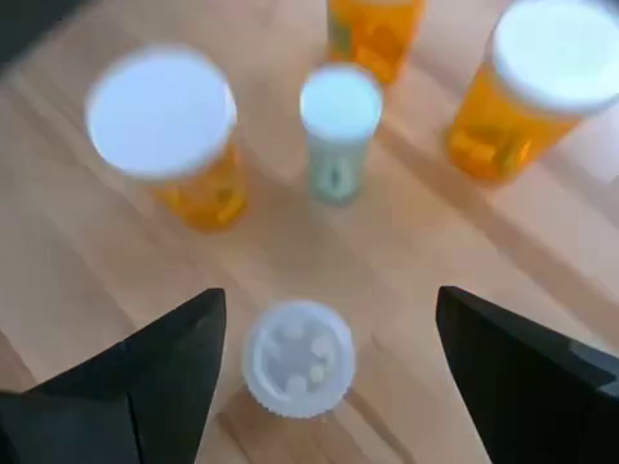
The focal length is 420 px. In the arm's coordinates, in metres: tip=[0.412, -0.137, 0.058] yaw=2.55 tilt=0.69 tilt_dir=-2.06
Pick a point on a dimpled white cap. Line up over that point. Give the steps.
Dimpled white cap: at (298, 357)
Spot straight below the gripper: (338, 305)
Offset right in the picture ≈ -0.011 m
Offset up in the picture ≈ -0.014 m
Picture right, in the arm's axes = (cos(yaw), sin(yaw)) = (cos(2.55), sin(2.55)) = (-0.830, 0.558)
Picture up, in the arm's axes = (-sin(yaw), cos(yaw)) = (-0.558, -0.830)
Move = offset right · picture right + offset up · picture up = -0.011 · (-0.830, 0.558) + (-0.014) · (-0.558, -0.830) = (0.017, 0.005) m
Target = tip + move = (0.412, -0.137) + (0.017, 0.005) = (0.429, -0.132) m
Length of the move = √(0.017² + 0.005²) = 0.018 m
Lined up before the move (within 0.02 m)? 0.018 < 0.02, so yes
